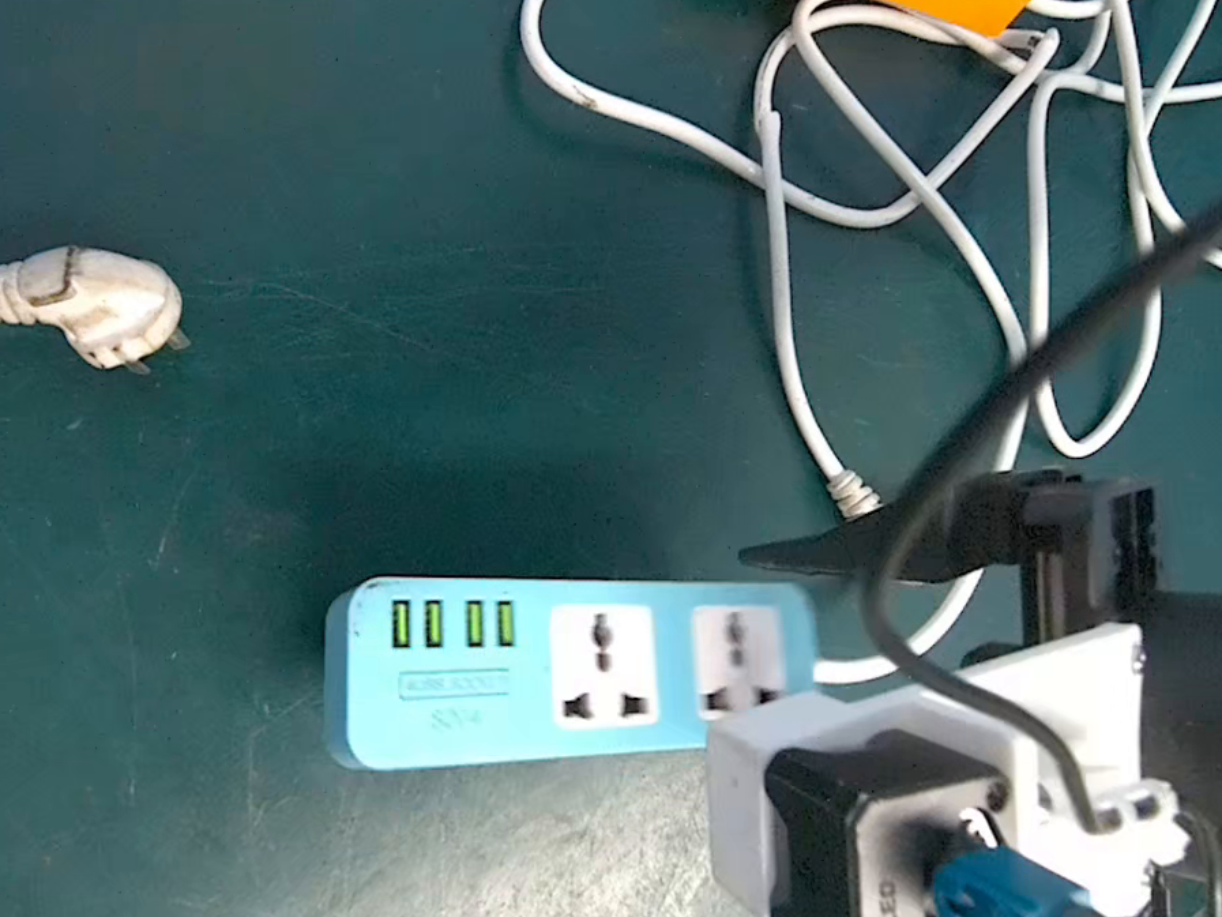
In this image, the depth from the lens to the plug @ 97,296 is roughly 26.2 cm.
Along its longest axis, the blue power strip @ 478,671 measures 15.3 cm.
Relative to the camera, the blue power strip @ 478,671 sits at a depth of 26.4 cm.
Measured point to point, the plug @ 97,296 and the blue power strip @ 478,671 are 14.8 cm apart.
